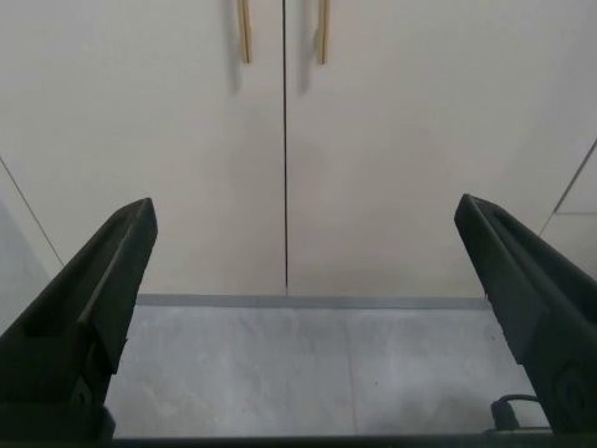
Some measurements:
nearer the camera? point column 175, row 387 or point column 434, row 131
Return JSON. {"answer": "point column 434, row 131"}
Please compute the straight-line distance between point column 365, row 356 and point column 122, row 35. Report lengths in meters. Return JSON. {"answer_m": 0.682}
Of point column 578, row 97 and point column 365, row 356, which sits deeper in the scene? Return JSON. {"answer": "point column 365, row 356"}
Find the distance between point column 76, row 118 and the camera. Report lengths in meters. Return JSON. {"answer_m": 0.513}
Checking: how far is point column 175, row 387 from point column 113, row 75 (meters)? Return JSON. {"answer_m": 0.567}
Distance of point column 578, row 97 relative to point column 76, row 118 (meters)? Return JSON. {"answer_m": 0.628}
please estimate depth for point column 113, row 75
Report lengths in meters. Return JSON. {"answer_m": 0.473}
